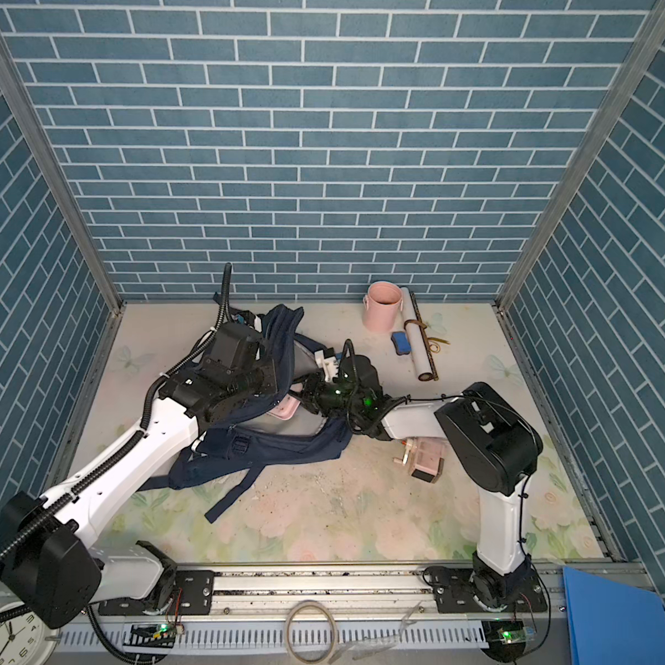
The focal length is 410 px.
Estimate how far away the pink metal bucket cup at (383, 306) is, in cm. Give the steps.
True size ~ 14.8 cm
Opposite edges: (383, 280), (383, 332)
Size in the image = 332 - 280 = 52 px
Depth = focal length * true size / size in the image = 410 * 14.8 / 52 = 116.7 cm
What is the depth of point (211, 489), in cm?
87.9
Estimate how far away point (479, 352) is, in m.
1.13
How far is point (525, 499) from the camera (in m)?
0.57
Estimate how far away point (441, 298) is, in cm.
129.0
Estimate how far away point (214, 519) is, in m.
0.84
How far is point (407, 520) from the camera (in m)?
0.84
